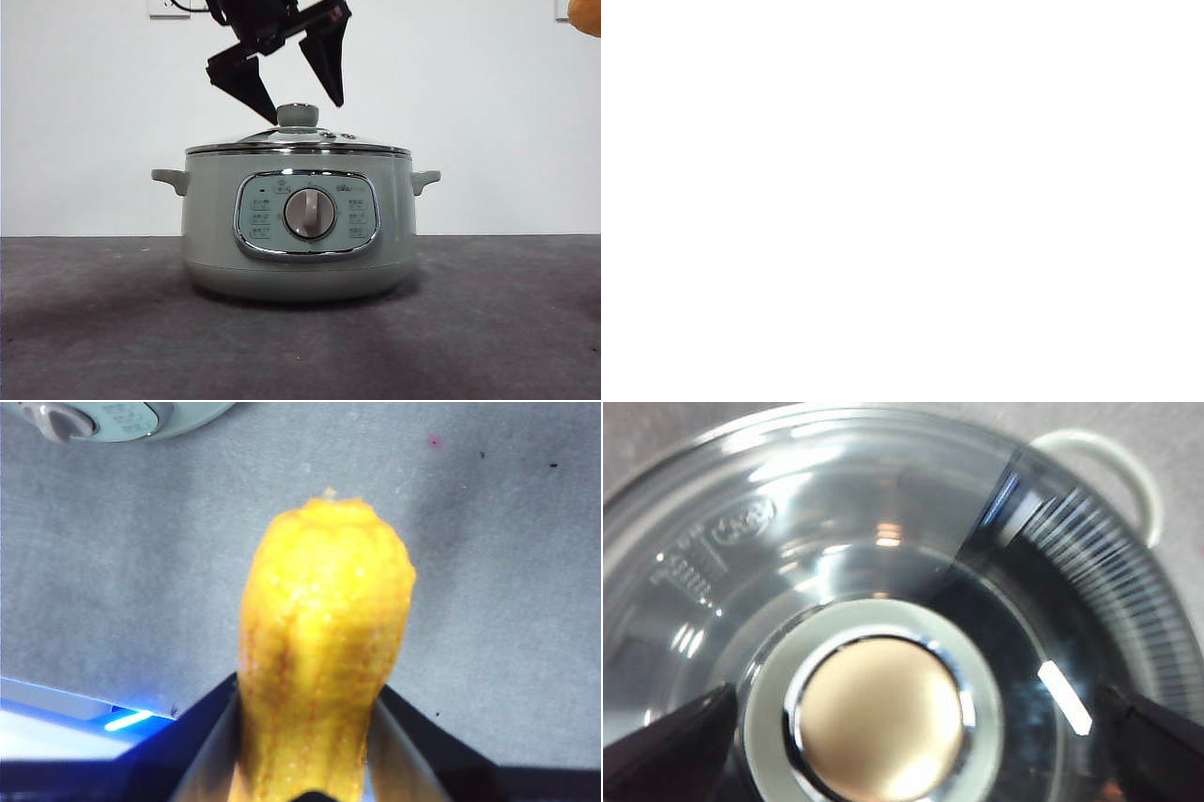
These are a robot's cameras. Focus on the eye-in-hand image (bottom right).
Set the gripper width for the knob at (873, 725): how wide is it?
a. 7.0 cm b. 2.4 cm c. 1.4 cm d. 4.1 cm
d
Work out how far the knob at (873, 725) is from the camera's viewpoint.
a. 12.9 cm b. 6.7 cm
a
